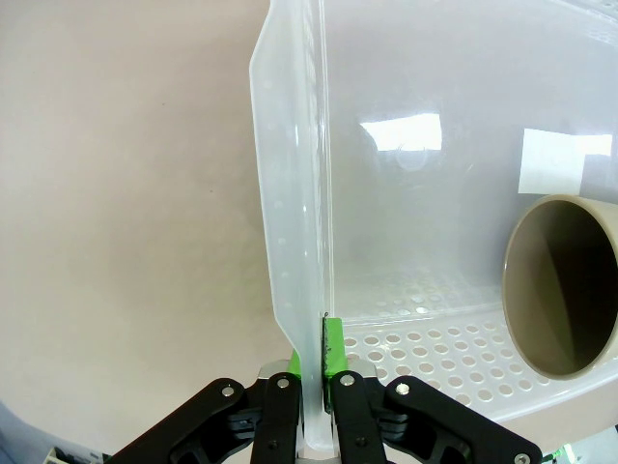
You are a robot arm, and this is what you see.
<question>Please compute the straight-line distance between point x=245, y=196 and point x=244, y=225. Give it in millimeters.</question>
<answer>The Euclidean distance from point x=245, y=196 to point x=244, y=225 measures 16 mm.</answer>
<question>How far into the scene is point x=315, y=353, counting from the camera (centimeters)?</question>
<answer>The range from the camera to point x=315, y=353 is 11.5 cm.</answer>
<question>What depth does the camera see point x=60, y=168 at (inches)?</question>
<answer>Relative to the camera, point x=60, y=168 sits at a depth of 7.0 in.</answer>
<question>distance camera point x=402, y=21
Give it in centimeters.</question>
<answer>Point x=402, y=21 sits 14.0 cm from the camera.</answer>
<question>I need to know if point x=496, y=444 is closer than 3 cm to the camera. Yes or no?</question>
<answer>No</answer>
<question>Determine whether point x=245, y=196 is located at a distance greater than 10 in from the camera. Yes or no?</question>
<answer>No</answer>
